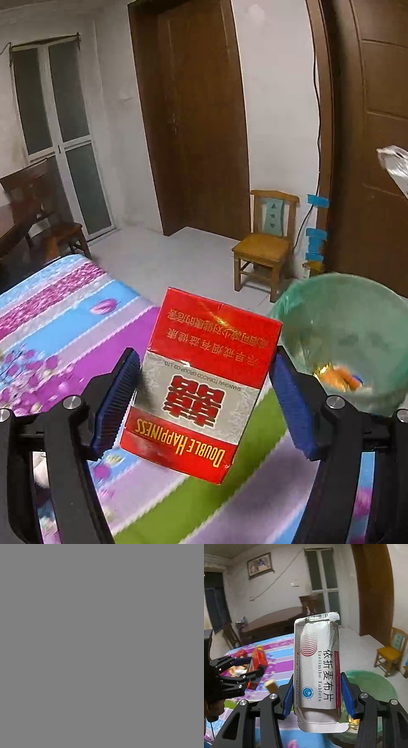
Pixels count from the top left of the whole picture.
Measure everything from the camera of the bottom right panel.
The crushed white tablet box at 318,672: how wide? 49 millimeters
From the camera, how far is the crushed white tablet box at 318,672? 106 millimeters
